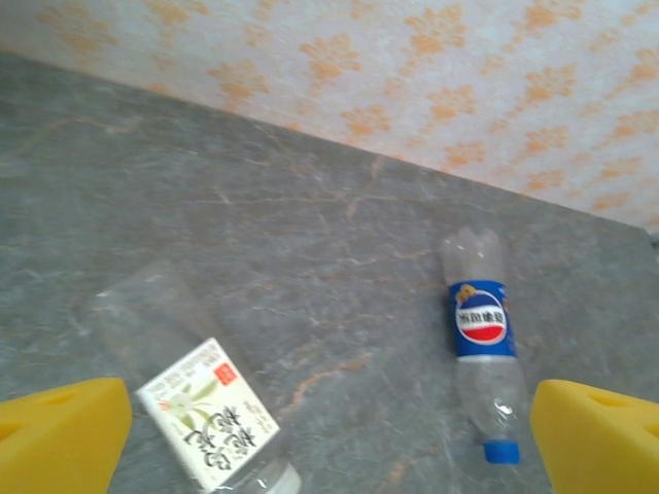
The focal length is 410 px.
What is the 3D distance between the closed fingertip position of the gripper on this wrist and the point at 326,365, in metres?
0.281

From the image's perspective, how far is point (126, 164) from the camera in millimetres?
357

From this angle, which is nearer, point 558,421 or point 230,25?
point 558,421

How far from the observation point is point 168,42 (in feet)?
1.173

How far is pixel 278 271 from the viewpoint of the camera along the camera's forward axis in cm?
38.0

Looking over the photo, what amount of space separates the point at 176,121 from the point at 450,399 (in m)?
0.388

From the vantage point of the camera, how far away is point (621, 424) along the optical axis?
0.069 meters

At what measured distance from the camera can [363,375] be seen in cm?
37.7

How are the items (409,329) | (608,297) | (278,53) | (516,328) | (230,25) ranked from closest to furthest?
(230,25), (278,53), (409,329), (516,328), (608,297)

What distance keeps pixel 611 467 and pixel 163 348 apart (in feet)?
0.850

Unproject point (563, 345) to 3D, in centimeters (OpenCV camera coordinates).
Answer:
(30.2, 12.3, 50.6)

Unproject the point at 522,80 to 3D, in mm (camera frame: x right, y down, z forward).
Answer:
(197, -166, 400)

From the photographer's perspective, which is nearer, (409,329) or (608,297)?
(409,329)

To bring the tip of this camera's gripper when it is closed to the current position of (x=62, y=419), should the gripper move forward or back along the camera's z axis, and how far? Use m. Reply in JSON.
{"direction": "back", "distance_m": 0.022}

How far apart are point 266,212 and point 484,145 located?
0.283 meters

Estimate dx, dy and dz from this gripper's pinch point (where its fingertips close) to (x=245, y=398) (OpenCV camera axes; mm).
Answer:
(-56, 70, 185)

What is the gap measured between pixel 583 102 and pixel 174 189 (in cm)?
42.8

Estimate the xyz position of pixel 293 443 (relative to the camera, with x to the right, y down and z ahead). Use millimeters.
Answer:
(-25, 160, 329)

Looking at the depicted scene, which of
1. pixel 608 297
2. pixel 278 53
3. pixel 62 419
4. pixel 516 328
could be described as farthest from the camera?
pixel 608 297

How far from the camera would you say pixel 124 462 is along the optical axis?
27.7 cm

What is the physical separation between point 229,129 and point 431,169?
264 millimetres

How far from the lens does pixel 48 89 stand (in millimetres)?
353

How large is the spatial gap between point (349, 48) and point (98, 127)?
0.775 ft

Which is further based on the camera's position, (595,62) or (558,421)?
(595,62)

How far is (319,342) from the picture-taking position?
0.371m

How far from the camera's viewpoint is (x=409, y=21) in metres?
0.342

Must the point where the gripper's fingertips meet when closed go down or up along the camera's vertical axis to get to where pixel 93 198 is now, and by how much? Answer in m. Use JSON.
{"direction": "up", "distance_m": 0.076}
